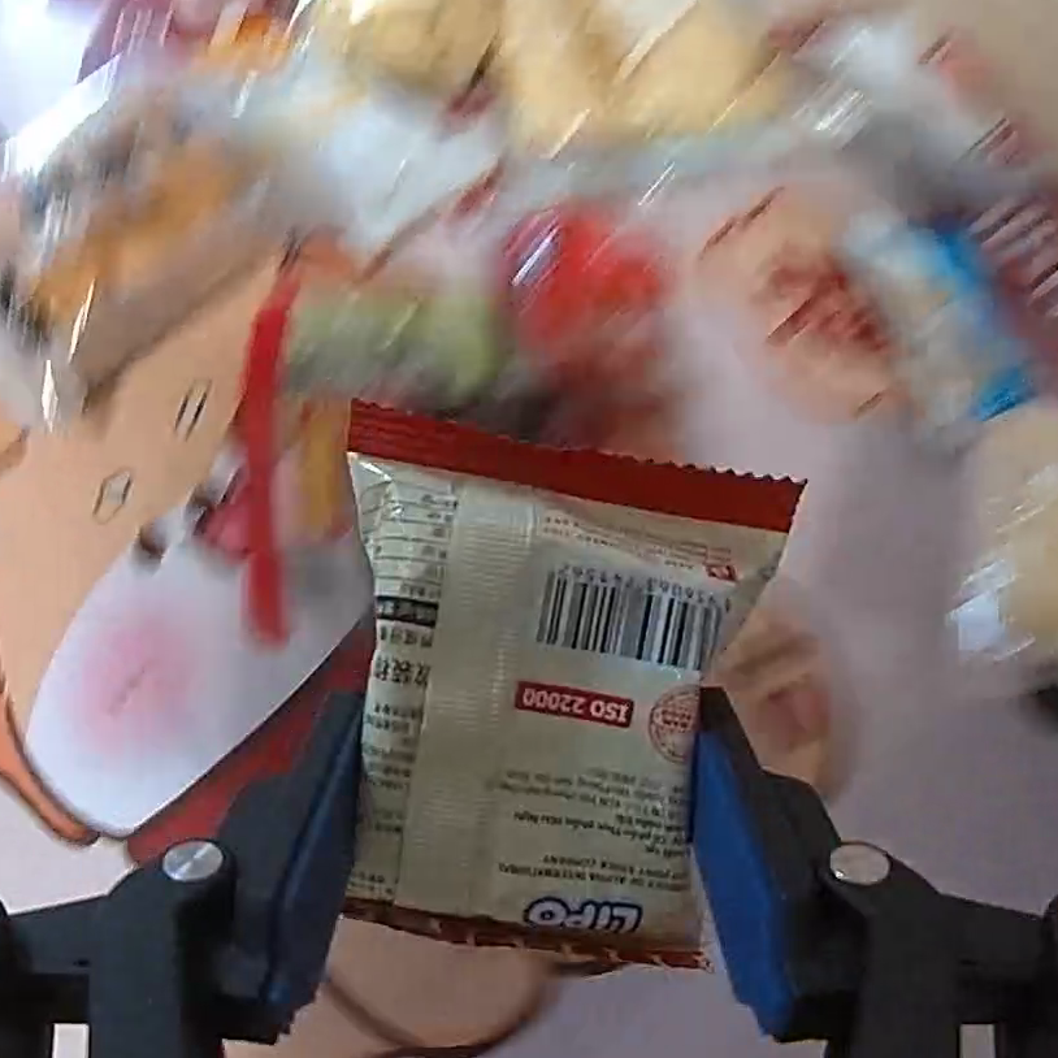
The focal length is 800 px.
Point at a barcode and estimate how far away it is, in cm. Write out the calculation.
Location: (645, 619)
Edge pixels: (542, 601), (718, 633)
Apparent span = √((718 − 542)² + (633 − 601)²) = 179 px
Real span ≈ 2.5 cm
Distance from the camera = focal length × real span ÷ apparent span = 800 × 2.5 ÷ 179 = 11.2 cm
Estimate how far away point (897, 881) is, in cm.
7.1
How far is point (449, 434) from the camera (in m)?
0.11
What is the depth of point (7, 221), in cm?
17.8
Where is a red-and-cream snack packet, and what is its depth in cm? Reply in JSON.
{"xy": [558, 595], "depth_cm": 10.5}
